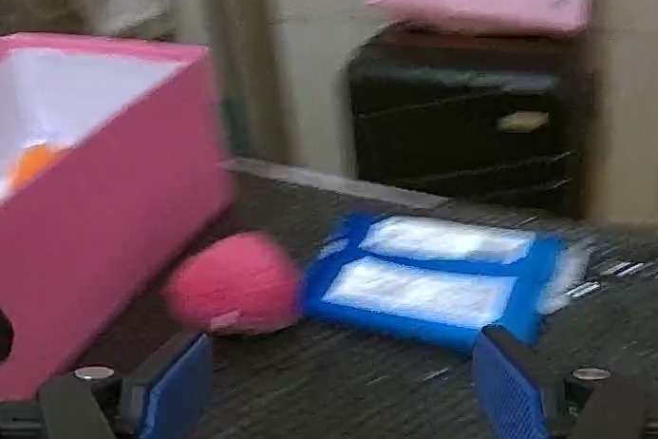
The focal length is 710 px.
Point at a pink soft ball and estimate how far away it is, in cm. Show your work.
Position in the image: (241, 282)
Edges: (233, 236), (233, 333)
Span in the image = 333 - 236 = 97 px
Physical span ~ 5.1 cm
Depth = focal length * physical span / span in the image = 710 * 5.1 / 97 = 37.3 cm
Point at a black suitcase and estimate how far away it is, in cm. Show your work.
Position in the image: (489, 120)
Edges: (350, 112), (588, 127)
Span in the image = sqrt((588 - 350)**2 + (127 - 112)**2) = 238 px
Physical span ~ 33.9 cm
Depth = focal length * physical span / span in the image = 710 * 33.9 / 238 = 101.1 cm
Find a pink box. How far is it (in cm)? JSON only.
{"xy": [136, 180], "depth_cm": 38.5}
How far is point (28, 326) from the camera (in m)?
0.33
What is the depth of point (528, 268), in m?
0.35
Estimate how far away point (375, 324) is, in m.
0.35
